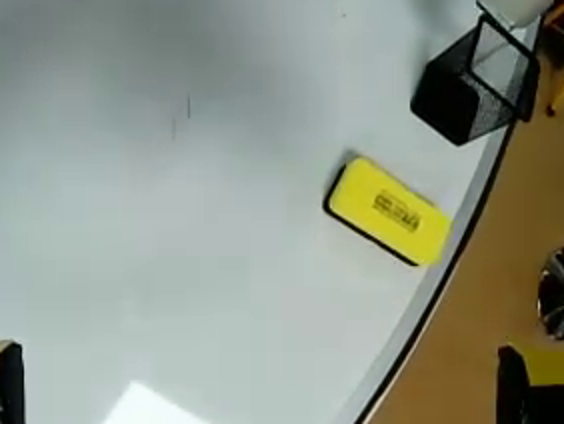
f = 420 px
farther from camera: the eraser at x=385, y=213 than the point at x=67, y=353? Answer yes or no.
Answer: Yes.
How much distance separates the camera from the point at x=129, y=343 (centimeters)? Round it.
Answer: 30 cm.
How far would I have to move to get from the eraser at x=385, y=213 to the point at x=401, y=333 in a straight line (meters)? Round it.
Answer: 0.11 m.
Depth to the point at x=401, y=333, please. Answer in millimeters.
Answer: 359 mm.
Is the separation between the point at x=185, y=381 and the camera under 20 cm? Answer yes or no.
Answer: No.
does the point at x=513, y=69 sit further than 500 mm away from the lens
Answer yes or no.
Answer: No.
